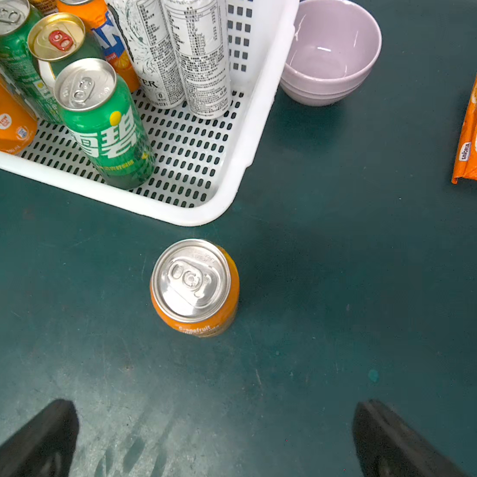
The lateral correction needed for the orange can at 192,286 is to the left.
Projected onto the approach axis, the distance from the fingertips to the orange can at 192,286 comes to 10.6 cm.
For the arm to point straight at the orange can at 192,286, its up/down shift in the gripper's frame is 2.0 cm down.
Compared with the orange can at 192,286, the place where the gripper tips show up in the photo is lower.
